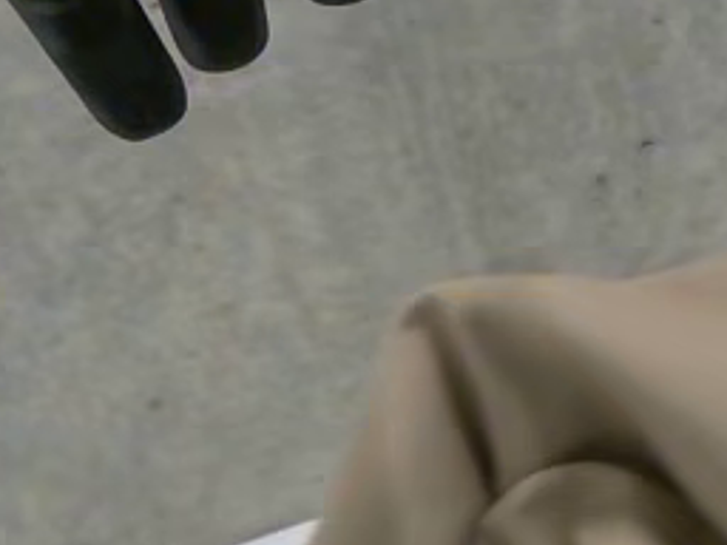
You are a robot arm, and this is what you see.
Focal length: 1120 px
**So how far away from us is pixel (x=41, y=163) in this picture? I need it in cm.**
It's roughly 66.9 centimeters from the lens.

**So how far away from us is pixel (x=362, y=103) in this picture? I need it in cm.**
It's roughly 69.4 centimeters from the lens.

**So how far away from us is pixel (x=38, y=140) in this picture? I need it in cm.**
It's roughly 66.8 centimeters from the lens.

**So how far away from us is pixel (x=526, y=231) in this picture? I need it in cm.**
It's roughly 71.9 centimeters from the lens.

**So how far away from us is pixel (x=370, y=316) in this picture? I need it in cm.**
It's roughly 70.8 centimeters from the lens.

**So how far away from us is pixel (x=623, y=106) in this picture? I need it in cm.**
It's roughly 72.0 centimeters from the lens.

